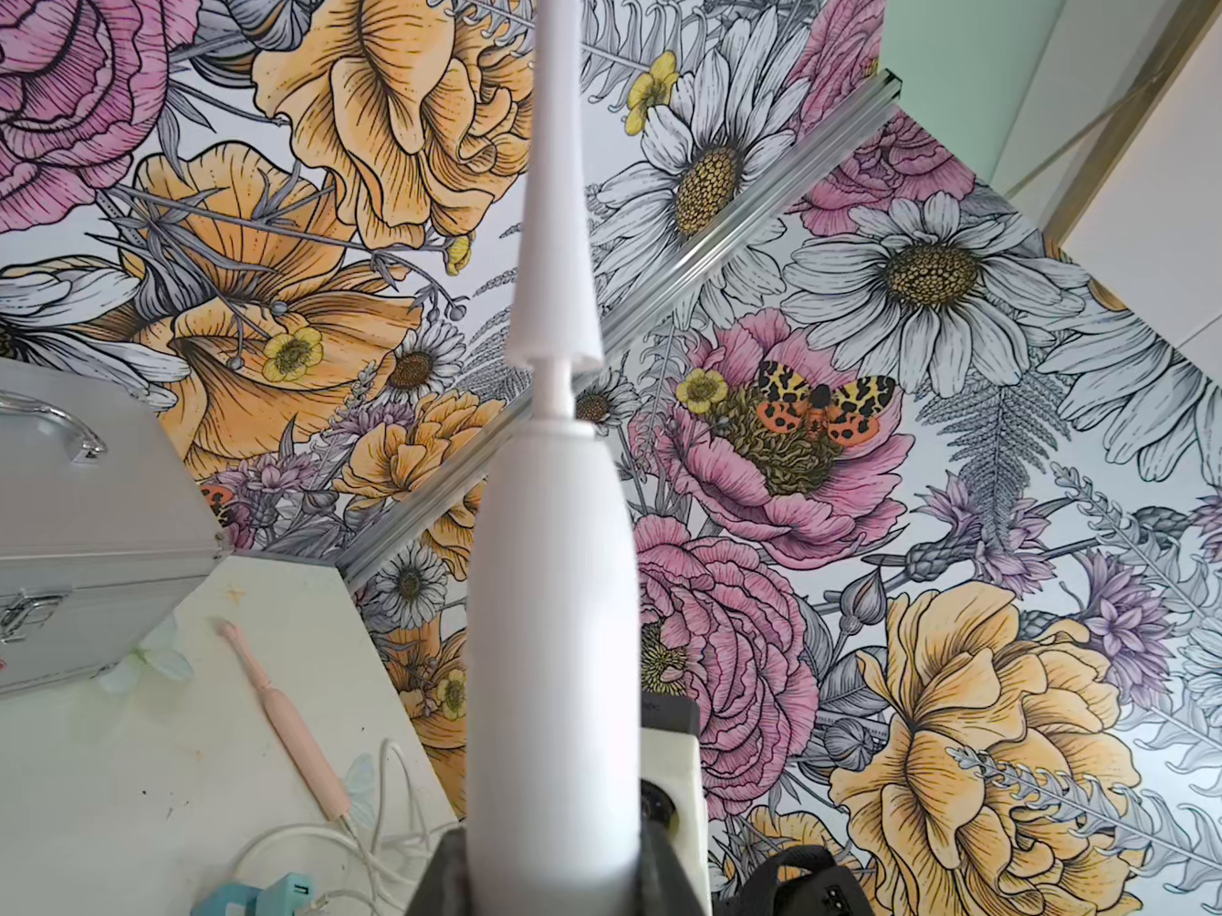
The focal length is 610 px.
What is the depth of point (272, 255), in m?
0.504
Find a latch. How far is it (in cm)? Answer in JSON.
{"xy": [26, 615], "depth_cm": 36.6}
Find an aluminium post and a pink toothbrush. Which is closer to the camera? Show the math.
Aluminium post: at (646, 300), depth ≈ 83.8 cm
Pink toothbrush: at (281, 715), depth ≈ 62.6 cm
Comparison: 62.6 < 83.8
Answer: pink toothbrush
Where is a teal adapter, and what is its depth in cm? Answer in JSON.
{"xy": [281, 911], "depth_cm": 43.3}
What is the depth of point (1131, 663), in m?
0.620
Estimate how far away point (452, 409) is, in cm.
81.4
